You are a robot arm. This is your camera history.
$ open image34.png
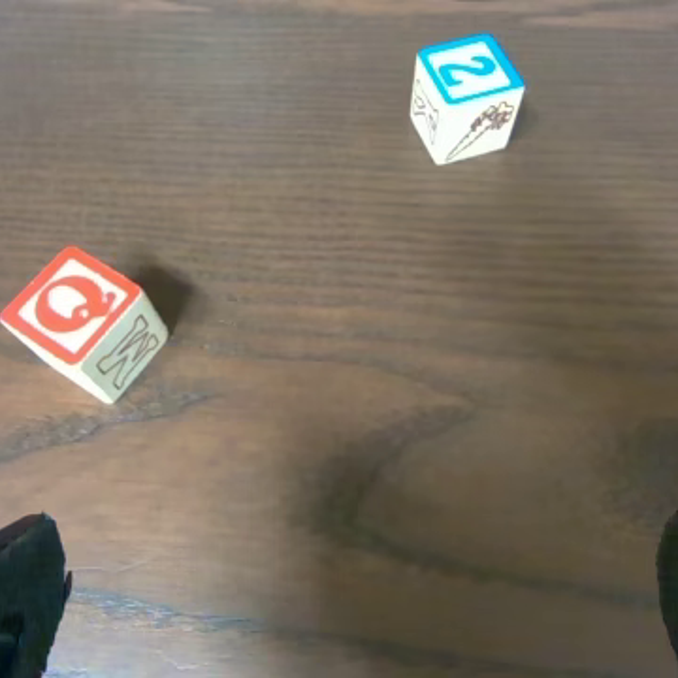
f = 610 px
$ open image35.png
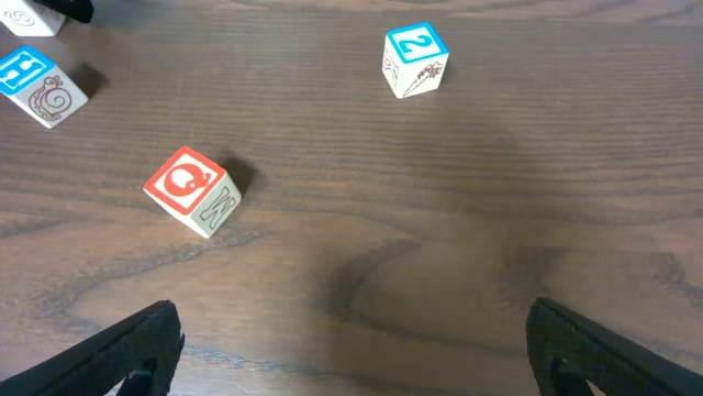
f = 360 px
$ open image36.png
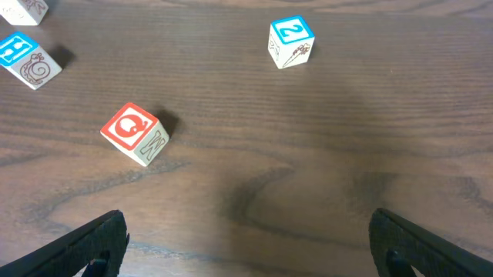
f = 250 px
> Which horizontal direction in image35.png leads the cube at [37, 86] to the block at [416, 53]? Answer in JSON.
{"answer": "right"}
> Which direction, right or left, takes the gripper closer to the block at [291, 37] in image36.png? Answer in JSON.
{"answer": "right"}
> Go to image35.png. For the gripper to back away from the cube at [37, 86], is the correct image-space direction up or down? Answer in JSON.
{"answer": "down"}
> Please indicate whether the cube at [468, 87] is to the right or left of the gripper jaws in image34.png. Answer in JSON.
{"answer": "right"}
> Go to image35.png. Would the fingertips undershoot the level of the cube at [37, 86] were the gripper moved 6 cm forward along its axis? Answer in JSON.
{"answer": true}
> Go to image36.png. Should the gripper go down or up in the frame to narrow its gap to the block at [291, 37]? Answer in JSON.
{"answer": "up"}
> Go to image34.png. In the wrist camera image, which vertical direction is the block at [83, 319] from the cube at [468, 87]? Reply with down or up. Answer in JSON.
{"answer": "down"}
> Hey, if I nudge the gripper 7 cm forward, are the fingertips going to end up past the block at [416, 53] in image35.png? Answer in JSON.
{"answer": false}
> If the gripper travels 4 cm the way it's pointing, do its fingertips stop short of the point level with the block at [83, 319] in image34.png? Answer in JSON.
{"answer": true}
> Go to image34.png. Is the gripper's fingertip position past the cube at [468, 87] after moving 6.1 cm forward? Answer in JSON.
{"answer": false}
